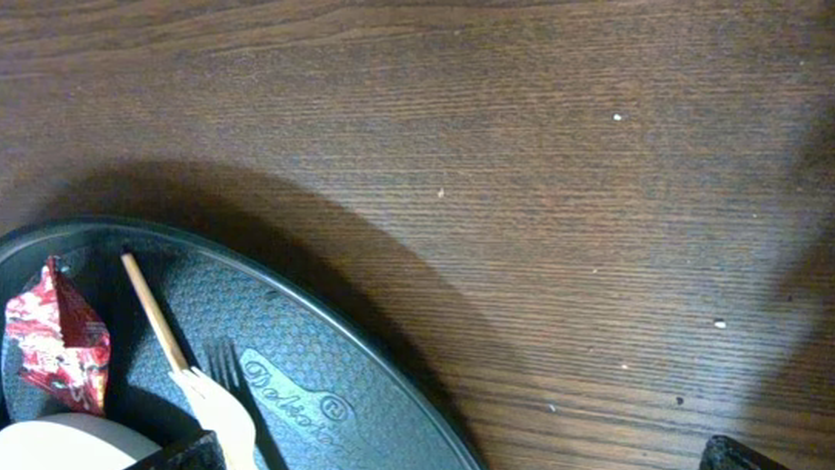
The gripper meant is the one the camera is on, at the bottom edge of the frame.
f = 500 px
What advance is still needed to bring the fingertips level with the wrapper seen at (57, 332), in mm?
145
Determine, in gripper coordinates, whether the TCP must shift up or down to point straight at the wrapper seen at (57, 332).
down
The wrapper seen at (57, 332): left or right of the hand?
left
